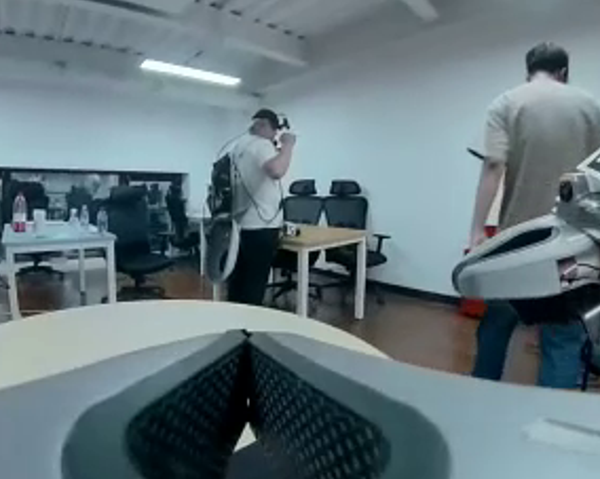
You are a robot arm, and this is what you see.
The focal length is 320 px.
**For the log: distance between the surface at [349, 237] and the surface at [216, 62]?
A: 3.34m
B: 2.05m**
A

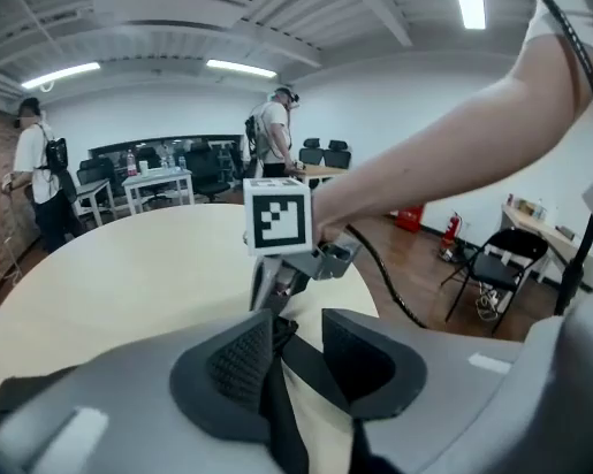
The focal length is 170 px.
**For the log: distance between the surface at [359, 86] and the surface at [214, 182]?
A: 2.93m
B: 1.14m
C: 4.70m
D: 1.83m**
A

